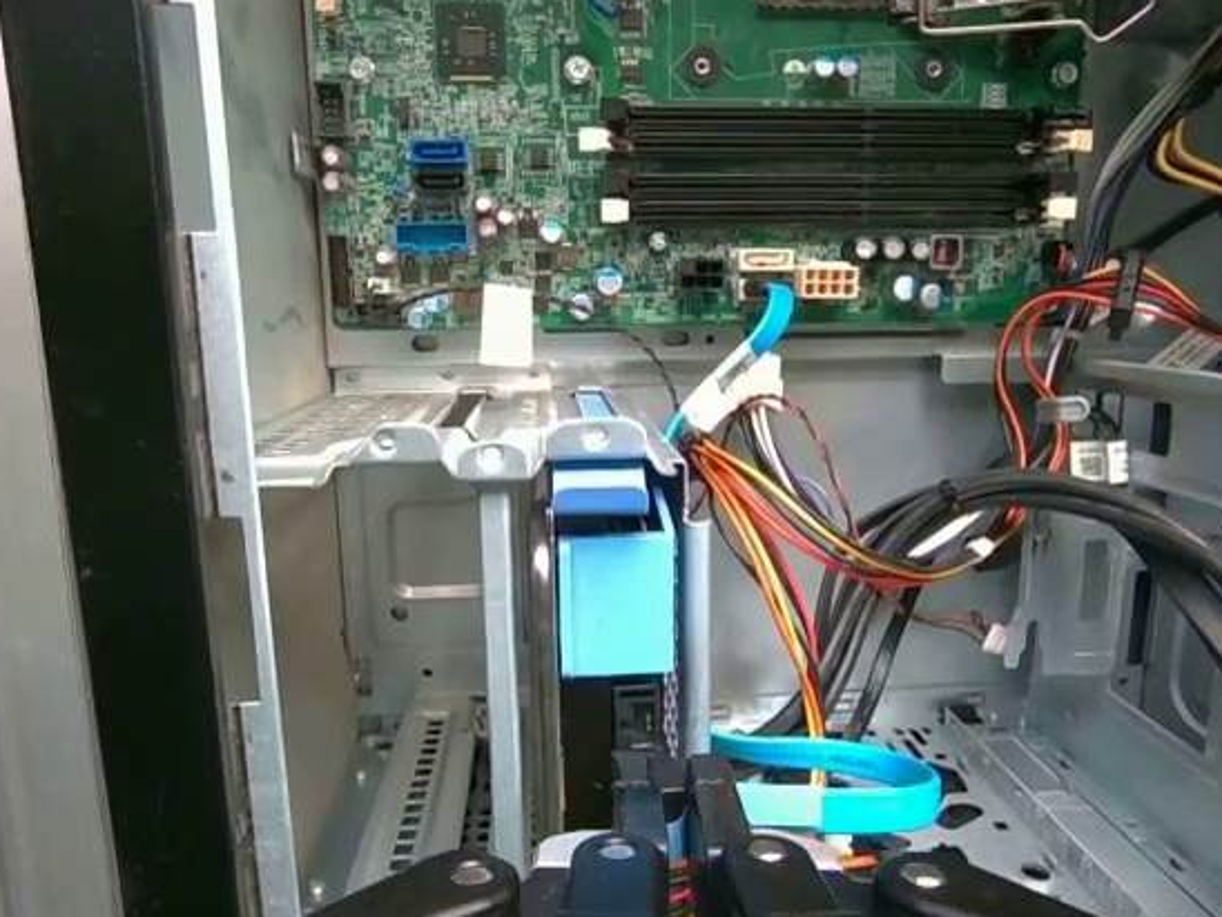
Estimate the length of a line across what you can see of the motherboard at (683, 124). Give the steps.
Physical size ≈ 23.7 cm
Opposite edges: (315, 124), (1080, 124)
Size in pixels = 1080 − 315 = 765 px
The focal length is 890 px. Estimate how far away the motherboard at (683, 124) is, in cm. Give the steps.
Distance = focal length × physical size / size in pixels = 890 × 23.7 / 765 = 27.6 cm
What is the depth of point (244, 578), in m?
0.144
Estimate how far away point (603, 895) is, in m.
0.100
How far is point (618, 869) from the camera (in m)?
0.108
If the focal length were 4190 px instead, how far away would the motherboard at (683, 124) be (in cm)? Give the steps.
Distance = focal length × physical size / size in pixels = 4190 × 23.7 / 765 = 129.8 cm
